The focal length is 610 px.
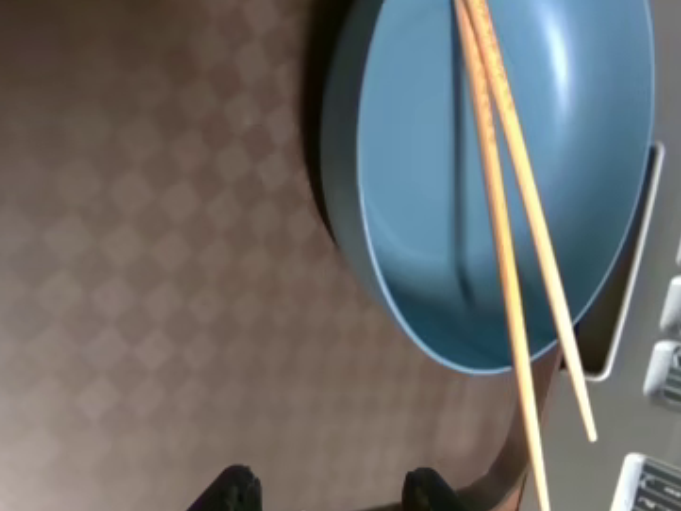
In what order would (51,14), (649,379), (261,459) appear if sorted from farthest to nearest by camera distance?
(649,379), (261,459), (51,14)

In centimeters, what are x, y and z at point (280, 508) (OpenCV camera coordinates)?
(-2.7, 11.2, 26.6)

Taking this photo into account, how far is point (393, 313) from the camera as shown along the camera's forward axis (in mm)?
220

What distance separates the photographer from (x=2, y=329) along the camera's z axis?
0.180m

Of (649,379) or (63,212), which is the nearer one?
(63,212)

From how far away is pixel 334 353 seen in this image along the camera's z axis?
0.270 metres

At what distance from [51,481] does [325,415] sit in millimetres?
117

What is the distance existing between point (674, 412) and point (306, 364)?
0.227 metres

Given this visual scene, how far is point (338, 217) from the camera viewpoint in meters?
0.223

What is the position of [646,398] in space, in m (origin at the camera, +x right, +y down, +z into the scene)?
(0.180, 0.085, 0.360)

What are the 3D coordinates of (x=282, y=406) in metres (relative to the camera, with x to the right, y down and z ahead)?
(-0.025, 0.064, 0.256)

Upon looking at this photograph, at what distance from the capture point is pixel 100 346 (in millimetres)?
201

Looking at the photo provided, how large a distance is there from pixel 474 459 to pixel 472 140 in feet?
0.606

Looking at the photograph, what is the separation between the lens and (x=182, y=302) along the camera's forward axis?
0.714 ft

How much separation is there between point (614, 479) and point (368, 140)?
263 millimetres

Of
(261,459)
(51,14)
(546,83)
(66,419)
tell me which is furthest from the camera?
(546,83)

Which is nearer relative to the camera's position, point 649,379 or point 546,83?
point 546,83

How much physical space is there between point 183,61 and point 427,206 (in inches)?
5.19

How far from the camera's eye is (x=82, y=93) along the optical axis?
0.184 meters

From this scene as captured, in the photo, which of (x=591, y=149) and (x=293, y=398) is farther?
(x=591, y=149)

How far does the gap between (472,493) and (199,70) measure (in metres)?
0.282

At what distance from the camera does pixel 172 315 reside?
216 mm

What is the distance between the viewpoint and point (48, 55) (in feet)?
0.579
